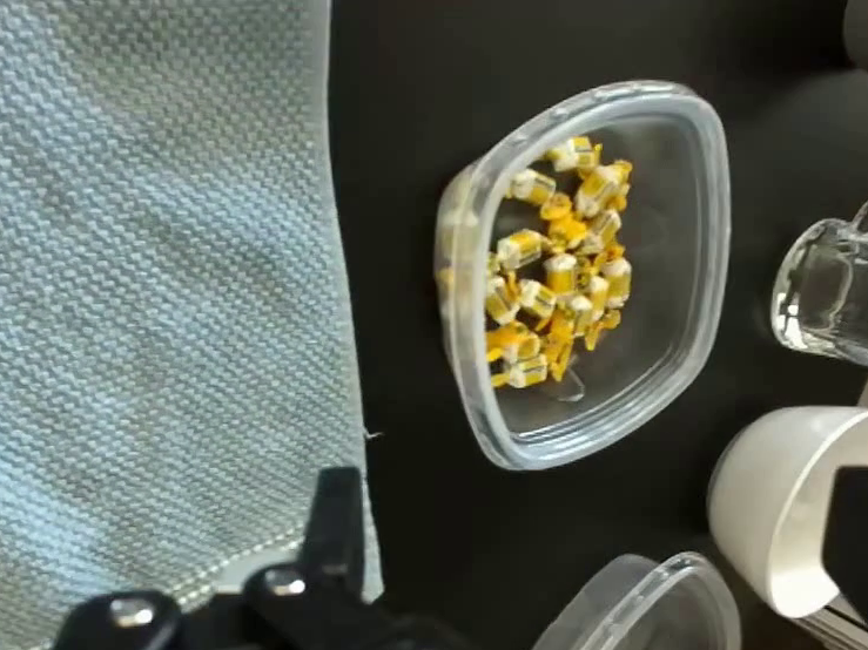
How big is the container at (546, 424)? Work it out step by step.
True size ≈ 16.2 cm
Opposite edges: (565, 101), (613, 441)
Size in the image = √((613 - 565)² + (441 - 101)²) = 343 px
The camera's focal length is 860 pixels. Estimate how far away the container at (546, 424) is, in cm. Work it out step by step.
Depth = focal length · true size / size in the image = 860 · 16.2 / 343 = 40.6 cm
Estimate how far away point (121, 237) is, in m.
0.307
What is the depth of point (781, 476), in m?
0.540
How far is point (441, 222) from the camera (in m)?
0.387
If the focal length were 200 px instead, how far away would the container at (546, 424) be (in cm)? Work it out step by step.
Depth = focal length · true size / size in the image = 200 · 16.2 / 343 = 9.4 cm
